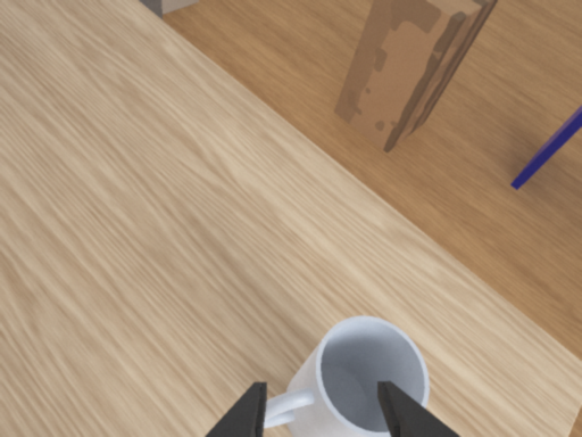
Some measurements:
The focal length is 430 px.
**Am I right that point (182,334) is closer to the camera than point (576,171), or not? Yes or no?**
yes

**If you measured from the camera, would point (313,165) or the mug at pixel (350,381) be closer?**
mug at pixel (350,381)

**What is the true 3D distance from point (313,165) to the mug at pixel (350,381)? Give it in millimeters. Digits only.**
246

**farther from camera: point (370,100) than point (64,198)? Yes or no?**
yes

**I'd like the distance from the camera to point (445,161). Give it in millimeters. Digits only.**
1757

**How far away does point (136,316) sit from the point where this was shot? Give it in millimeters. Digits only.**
370

